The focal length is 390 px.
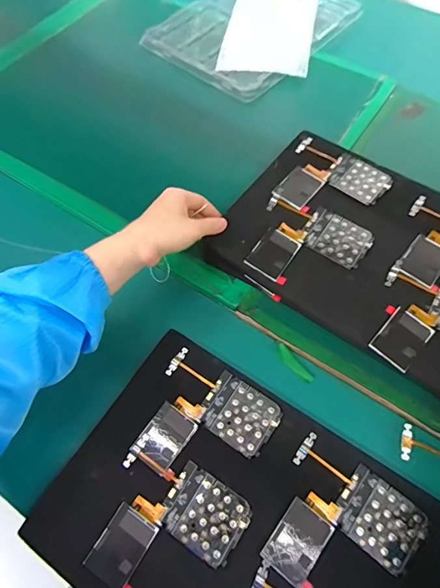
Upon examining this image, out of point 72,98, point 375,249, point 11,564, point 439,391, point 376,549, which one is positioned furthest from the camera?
point 72,98

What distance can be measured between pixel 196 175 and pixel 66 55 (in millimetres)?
347

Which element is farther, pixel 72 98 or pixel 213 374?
pixel 72 98

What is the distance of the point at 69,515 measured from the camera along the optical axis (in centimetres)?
38.3

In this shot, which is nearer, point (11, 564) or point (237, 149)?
point (11, 564)

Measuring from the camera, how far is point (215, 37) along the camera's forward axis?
73.5 cm

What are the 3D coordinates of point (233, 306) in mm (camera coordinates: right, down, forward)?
(16, 15, 472)

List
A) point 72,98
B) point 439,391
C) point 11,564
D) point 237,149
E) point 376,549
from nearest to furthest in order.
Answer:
point 376,549 < point 439,391 < point 11,564 < point 237,149 < point 72,98

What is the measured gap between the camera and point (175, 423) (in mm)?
417

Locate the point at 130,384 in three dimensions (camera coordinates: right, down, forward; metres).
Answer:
(-0.100, 0.102, 0.440)

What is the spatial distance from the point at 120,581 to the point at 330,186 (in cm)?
49.5

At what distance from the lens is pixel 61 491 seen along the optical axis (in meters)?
0.393

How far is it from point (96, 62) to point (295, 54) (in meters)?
0.444

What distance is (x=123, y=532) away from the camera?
1.226ft

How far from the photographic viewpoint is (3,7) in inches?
33.69

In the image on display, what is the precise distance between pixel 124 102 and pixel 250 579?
3.179 feet

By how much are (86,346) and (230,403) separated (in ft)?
0.529

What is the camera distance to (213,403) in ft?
1.395

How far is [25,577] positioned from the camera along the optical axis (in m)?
0.523

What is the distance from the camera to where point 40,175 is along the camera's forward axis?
0.908 m

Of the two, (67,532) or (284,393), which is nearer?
(67,532)

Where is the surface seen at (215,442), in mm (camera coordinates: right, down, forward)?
(-4, 154, 407)

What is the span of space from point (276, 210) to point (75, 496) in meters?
0.387
